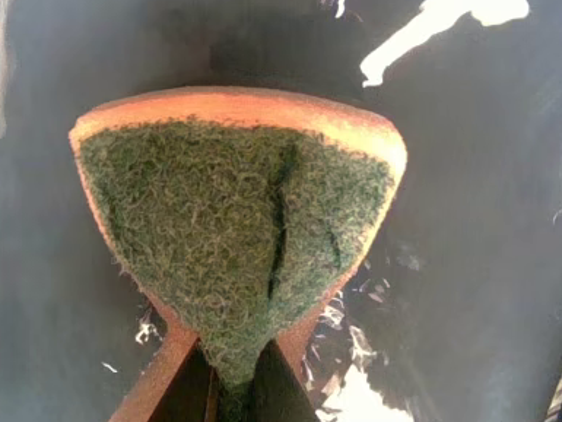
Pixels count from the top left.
Looking through the camera, the sponge at pixel 240,213 is about 0.079 meters away.
Of the surface at 301,295 and the surface at 146,53, the one in front from the camera's view is the surface at 301,295.
The image puts the surface at 120,133 at a depth of 0.079 meters.
The Euclidean distance from the surface at 120,133 to the sponge at pixel 240,213 measures 0.025 meters.
Looking at the surface at 339,0 and the surface at 6,354, what sits nearer the lens is the surface at 339,0.
The camera sees the surface at 97,384 at a depth of 0.137 meters.
From the lens, the surface at 540,209 is about 0.120 meters away.
